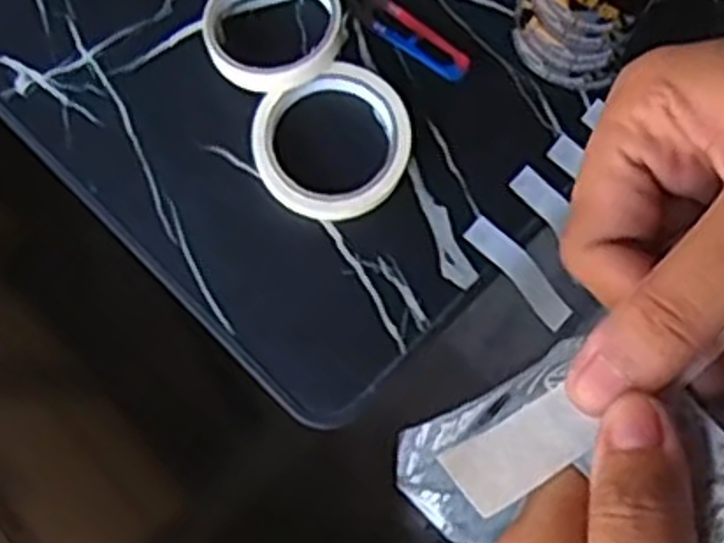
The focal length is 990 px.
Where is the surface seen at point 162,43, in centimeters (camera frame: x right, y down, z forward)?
(-12.9, -14.7, 63.2)

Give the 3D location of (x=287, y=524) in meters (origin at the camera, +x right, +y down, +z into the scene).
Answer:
(-0.089, 0.302, 1.205)

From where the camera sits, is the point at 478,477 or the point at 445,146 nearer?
the point at 478,477

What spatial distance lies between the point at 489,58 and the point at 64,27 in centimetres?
27.6

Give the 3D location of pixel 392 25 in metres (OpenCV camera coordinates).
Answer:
(0.020, -0.159, 0.637)

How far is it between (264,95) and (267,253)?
0.098 m

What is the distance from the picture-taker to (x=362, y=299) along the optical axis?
0.613 meters

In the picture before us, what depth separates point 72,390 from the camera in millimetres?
1086

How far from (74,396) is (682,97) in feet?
3.144

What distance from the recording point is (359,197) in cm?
60.4

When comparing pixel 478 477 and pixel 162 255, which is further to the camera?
pixel 162 255

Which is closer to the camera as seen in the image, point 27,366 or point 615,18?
point 615,18

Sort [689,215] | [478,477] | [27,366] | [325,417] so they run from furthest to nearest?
[27,366] > [325,417] > [689,215] > [478,477]

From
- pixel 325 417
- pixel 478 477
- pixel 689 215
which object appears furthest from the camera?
pixel 325 417

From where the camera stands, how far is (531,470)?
0.214 metres

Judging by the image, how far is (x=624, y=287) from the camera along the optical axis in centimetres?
22.9

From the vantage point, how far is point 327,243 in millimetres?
617

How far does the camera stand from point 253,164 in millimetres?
619

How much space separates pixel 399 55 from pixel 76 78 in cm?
20.8

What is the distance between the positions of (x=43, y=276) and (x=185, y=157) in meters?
0.625

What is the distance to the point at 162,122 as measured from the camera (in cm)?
62.5

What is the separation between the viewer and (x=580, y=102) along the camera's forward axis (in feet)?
2.084

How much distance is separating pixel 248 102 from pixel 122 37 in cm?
9.3
